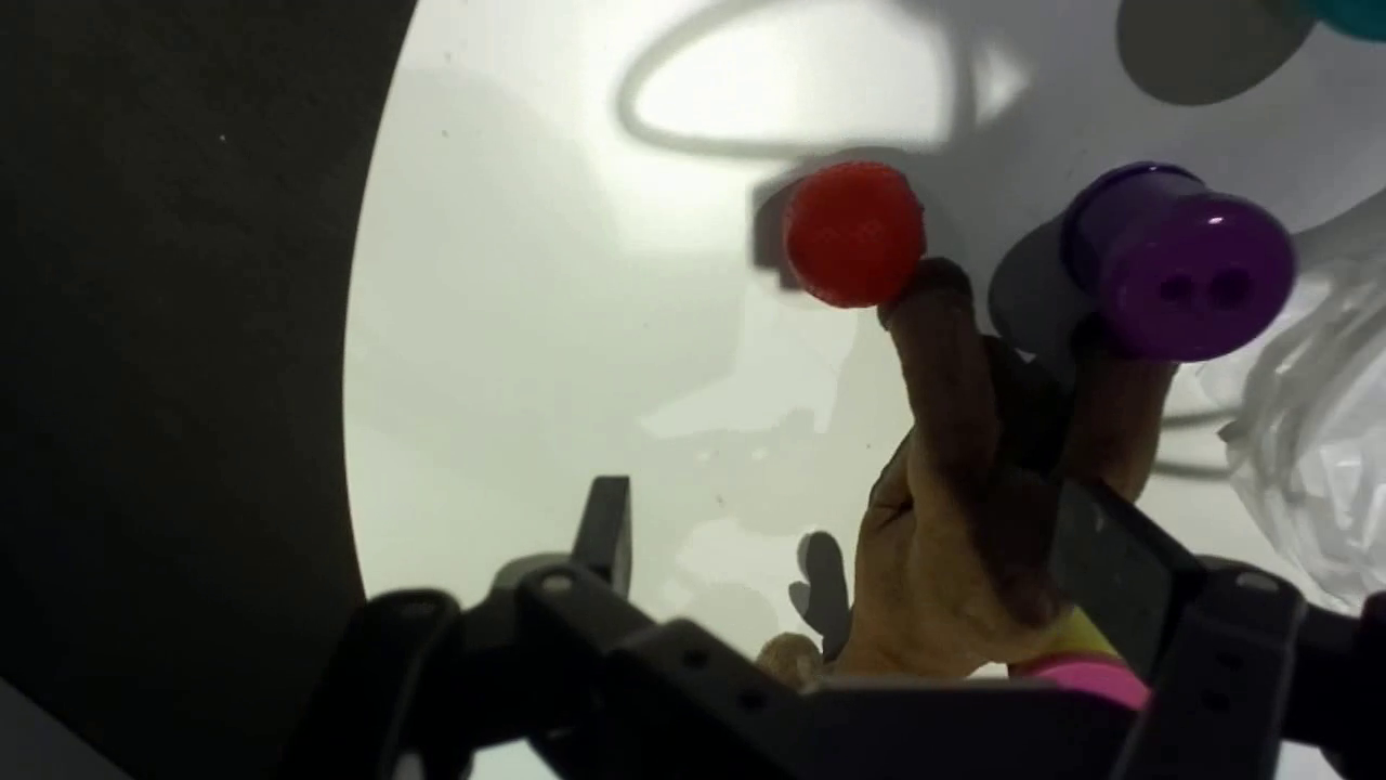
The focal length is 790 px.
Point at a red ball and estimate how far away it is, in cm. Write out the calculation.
Pixel: (853, 215)
Edge pixels: (854, 161), (854, 307)
Size in the image = 307 - 161 = 146 px
True size ≈ 4.3 cm
Depth = focal length × true size / size in the image = 790 × 4.3 / 146 = 23.3 cm
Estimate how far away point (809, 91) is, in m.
0.255
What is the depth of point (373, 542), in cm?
37.8
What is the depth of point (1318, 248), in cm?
24.7
